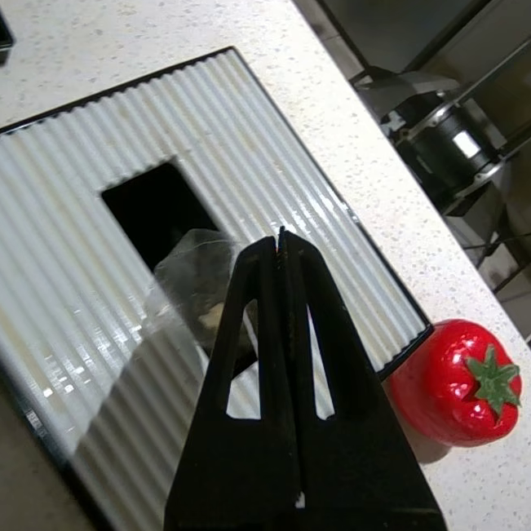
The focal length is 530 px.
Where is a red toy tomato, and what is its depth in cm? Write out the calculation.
Location: (457, 385)
Edges: (421, 435), (502, 345)
Span in pixels = √((502 − 421)² + (435 − 345)²) = 121 px
True span ≈ 7.3 cm
Depth = focal length × true span ÷ span in pixels = 530 × 7.3 ÷ 121 = 32.0 cm
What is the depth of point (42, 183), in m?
0.153
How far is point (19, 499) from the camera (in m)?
0.252
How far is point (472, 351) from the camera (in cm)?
31.1
